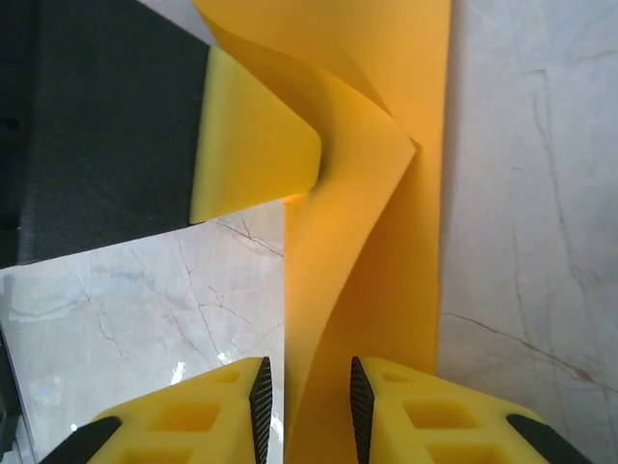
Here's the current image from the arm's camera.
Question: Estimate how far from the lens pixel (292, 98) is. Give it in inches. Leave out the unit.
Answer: 4.5

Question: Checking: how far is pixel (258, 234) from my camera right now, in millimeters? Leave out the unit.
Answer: 127

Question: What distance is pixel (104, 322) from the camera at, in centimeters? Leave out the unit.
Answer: 20.8

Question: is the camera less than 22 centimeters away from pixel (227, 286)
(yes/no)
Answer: yes

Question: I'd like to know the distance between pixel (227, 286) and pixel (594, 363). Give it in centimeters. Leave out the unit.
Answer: 10.6

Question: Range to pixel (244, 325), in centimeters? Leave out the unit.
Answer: 13.0

